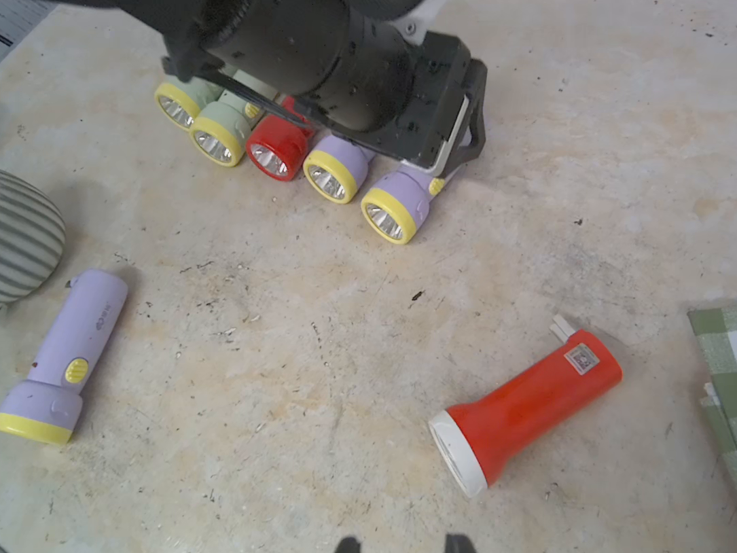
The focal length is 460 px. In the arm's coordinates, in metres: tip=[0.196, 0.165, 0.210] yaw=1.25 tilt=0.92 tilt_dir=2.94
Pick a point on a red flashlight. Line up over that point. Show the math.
Red flashlight: at (280, 142)
Where the gripper would land: (461, 531)
Gap right in the image ≈ -0.132 m
Gap up in the image ≈ 0.260 m
Image right, in the arm's axes = (cos(yaw), sin(yaw)) = (cos(1.25), sin(1.25)) = (0.315, 0.949)
Image up, in the arm's axes = (-sin(yaw), cos(yaw)) = (-0.949, 0.315)
Move = gap right × image right + gap up × image up = -0.132 × (0.315, 0.949) + 0.260 × (-0.949, 0.315) = (-0.288, -0.043) m
New position = tip + move = (0.196, 0.165) + (-0.288, -0.043) = (-0.092, 0.122) m
Length of the move = √((-0.288)² + (-0.043)²) = 0.291 m
Lined up before the move (within 0.02 m)? 0.291 ≥ 0.02, so no
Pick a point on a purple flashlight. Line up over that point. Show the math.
Purple flashlight: at (40, 410)
Where the gripper would land: (461, 531)
Gap right in the image ≈ -0.278 m
Gap up in the image ≈ 0.066 m
Image right, in the arm's axes = (cos(yaw), sin(yaw)) = (cos(1.25), sin(1.25)) = (0.315, 0.949)
Image up, in the arm's axes = (-sin(yaw), cos(yaw)) = (-0.949, 0.315)
Move = gap right × image right + gap up × image up = -0.278 × (0.315, 0.949) + 0.066 × (-0.949, 0.315) = (-0.150, -0.243) m
New position = tip + move = (0.196, 0.165) + (-0.150, -0.243) = (0.046, -0.078) m
Length of the move = √((-0.150)² + (-0.243)²) = 0.286 m
Lined up before the move (within 0.02 m)? 0.286 ≥ 0.02, so no
